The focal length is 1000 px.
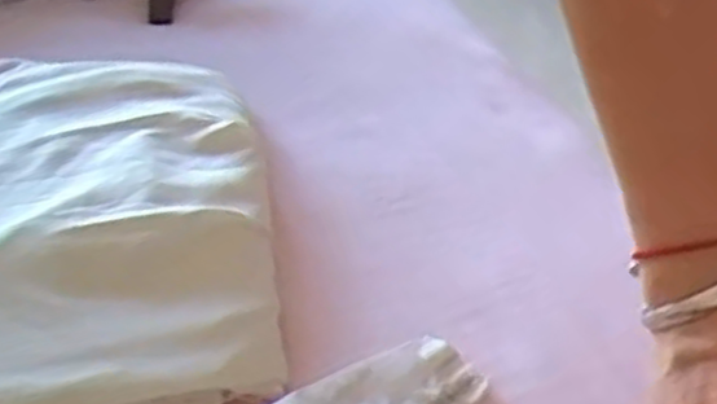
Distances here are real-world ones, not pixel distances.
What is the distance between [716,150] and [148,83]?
348 millimetres

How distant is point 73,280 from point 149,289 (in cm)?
3.5

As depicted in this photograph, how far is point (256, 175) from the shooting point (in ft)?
1.72

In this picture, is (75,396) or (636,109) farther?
(75,396)

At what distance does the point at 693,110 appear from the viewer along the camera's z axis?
1.227 feet

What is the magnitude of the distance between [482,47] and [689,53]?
1.127ft

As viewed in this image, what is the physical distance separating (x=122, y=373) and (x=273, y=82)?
0.27m

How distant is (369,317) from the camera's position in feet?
1.58

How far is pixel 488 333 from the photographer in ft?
1.55

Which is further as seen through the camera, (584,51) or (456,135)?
(456,135)

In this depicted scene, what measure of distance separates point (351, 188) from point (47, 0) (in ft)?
1.04

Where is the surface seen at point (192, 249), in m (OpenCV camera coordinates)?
(-0.079, 0.022, 0.472)

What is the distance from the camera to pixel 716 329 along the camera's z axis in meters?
0.38

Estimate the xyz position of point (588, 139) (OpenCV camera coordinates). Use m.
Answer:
(0.140, -0.038, 0.612)

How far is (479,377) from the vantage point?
1.464 ft

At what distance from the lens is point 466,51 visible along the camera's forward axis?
702mm

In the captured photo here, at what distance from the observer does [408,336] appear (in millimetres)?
468

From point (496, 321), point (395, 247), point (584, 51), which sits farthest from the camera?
point (395, 247)

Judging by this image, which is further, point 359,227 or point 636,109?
point 359,227

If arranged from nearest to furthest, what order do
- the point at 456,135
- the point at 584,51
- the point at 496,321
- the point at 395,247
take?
the point at 584,51 → the point at 496,321 → the point at 395,247 → the point at 456,135

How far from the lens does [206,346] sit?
43.3 cm

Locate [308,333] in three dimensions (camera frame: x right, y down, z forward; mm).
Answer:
(-23, 61, 462)

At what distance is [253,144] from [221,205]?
65 mm
